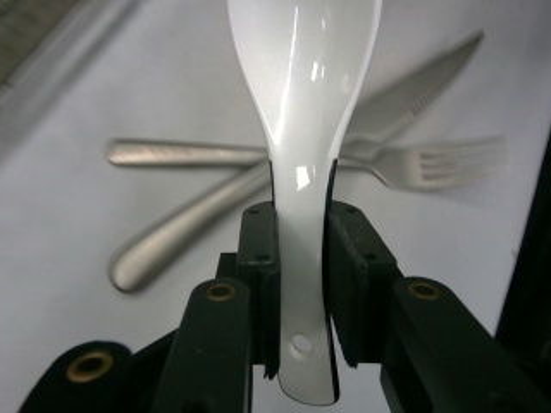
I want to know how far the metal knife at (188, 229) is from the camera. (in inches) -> About 7 in.
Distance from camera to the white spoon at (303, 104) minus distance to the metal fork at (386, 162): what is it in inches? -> About -4 in.
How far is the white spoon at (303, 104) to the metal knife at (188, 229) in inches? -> About 4 in.
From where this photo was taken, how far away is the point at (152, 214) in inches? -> About 7 in.
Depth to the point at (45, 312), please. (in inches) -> About 6 in.
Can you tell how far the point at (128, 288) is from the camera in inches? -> About 6 in.
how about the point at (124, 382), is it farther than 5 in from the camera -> No.
